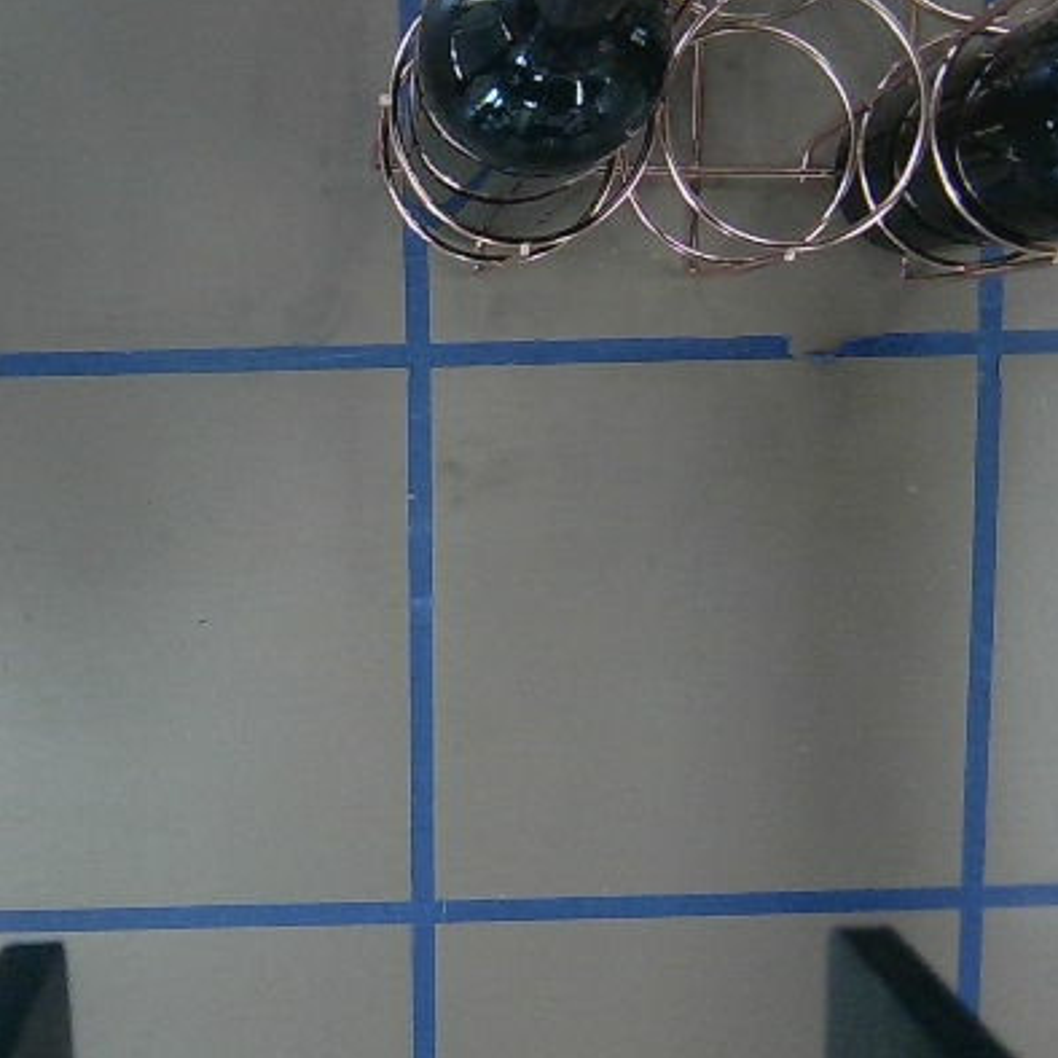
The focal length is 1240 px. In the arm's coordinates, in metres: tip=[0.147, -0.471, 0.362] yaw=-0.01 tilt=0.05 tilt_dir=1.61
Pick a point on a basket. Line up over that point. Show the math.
Basket: at (772, 116)
Where the gripper would land: (381, 606)
Error right in the picture ≈ 0.161 m
Error up in the picture ≈ 0.200 m
Picture right, in the arm's axes = (cos(yaw), sin(yaw)) = (cos(-0.01), sin(-0.01)) = (1.000, -0.010)
Picture up, in the arm's axes = (-sin(yaw), cos(yaw)) = (0.010, 1.000)
Move = error right × picture right + error up × picture up = 0.161 × (1.000, -0.010) + 0.200 × (0.010, 1.000) = (0.163, 0.198) m
New position = tip + move = (0.147, -0.471) + (0.163, 0.198) = (0.310, -0.273) m
Length of the move = √(0.163² + 0.198²) = 0.256 m
Lined up before moving (within 0.02 m)? 0.256 ≥ 0.02, so no
